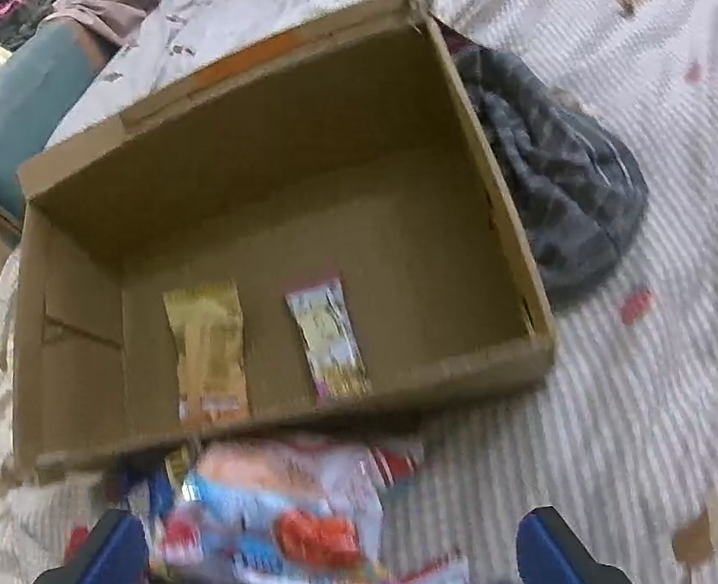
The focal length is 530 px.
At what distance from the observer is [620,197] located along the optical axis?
10.41 inches

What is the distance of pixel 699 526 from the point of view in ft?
0.581

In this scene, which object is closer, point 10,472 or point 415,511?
point 415,511

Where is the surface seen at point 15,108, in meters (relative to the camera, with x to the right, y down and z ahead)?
(-0.467, -0.278, 0.592)

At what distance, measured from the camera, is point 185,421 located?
0.305 m

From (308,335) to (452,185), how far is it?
5.13 inches

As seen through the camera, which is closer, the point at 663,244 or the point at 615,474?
the point at 615,474

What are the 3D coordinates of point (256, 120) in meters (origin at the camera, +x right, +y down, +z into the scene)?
(-0.059, -0.104, 0.301)

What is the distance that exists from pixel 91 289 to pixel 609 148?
37.3cm

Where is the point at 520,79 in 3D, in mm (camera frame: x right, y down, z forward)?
(107, -143, 319)

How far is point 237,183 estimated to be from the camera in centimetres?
35.2

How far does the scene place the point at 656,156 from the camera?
0.301 metres

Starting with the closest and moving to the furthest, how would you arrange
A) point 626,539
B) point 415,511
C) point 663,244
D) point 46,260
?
1. point 626,539
2. point 415,511
3. point 663,244
4. point 46,260

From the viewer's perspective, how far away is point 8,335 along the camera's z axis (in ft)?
1.686

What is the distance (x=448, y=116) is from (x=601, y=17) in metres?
0.238

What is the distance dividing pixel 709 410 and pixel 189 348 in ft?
0.976

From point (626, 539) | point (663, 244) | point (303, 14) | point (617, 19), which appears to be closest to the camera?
point (626, 539)

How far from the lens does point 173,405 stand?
33.0 centimetres

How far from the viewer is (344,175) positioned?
35.7cm

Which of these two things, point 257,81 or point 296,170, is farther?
point 296,170

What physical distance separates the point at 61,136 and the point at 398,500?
66.5 centimetres

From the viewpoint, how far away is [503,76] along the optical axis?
33.0 cm

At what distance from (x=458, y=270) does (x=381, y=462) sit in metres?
0.126
